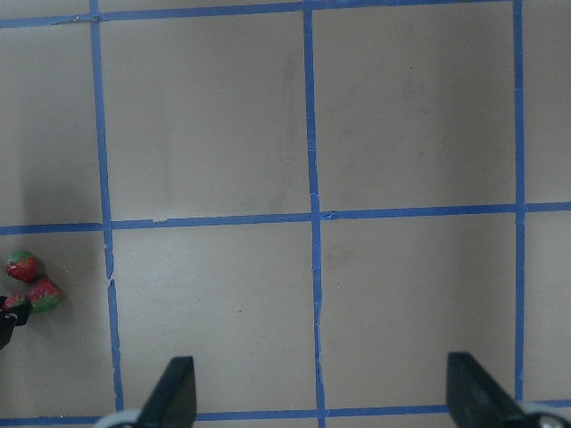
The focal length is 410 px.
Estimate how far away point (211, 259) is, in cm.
48.6
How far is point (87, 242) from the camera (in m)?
0.485
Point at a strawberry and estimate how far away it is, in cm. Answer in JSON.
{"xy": [20, 263], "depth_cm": 46.2}
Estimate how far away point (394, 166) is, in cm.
47.7
